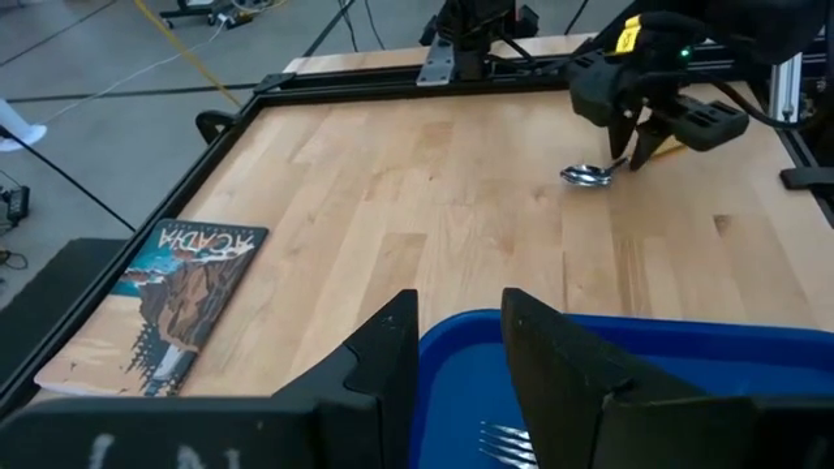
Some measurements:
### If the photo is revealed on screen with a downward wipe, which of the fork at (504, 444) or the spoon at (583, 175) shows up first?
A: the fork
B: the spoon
B

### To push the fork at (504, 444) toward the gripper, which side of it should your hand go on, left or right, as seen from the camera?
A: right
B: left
A

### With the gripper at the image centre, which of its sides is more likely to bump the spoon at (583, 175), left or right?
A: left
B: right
B

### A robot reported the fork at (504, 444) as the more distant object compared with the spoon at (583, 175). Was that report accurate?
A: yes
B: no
B

